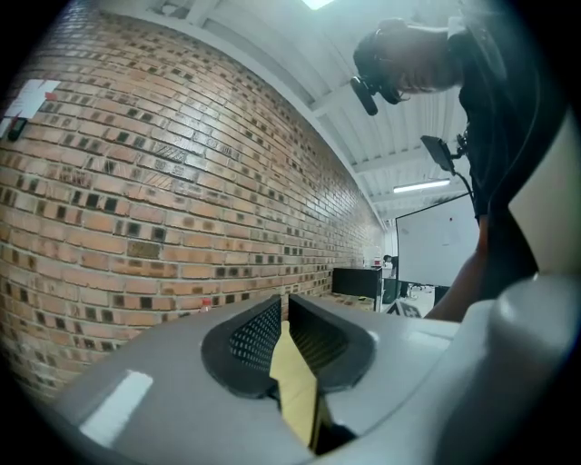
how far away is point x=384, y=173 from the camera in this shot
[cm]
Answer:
Approximately 242.0 cm.
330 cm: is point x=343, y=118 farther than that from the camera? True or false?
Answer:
False.
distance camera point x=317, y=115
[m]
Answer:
Approximately 1.278 m.
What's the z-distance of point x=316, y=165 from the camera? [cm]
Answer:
Approximately 113.6 cm.
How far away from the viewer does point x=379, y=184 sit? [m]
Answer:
Approximately 2.838 m.
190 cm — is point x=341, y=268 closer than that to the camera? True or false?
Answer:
True.
